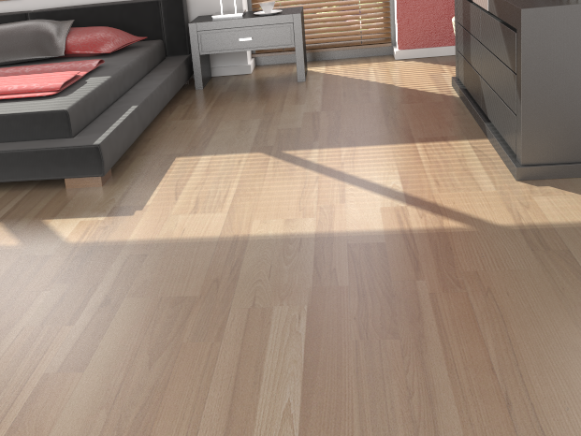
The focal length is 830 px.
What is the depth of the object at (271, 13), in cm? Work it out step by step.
Edge pixels: (253, 13), (281, 11)
Actual size ≈ 18.0 cm
Size in the image = √((281 - 253)² + (13 - 11)²) = 28 px
Depth = focal length × actual size / size in the image = 830 × 18.0 / 28 = 533.6 cm
